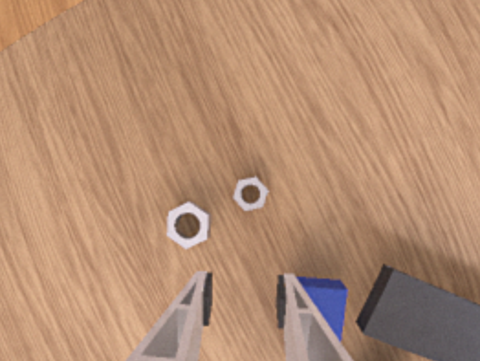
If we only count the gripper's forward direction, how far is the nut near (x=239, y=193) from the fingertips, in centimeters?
14.1 cm
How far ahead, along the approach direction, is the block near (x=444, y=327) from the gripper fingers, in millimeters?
88 mm
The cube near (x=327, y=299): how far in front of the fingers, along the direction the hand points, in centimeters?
9.5 cm
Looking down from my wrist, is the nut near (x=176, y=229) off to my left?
yep
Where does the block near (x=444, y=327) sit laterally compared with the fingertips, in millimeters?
right by 121 mm
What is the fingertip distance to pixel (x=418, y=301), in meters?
0.157 m
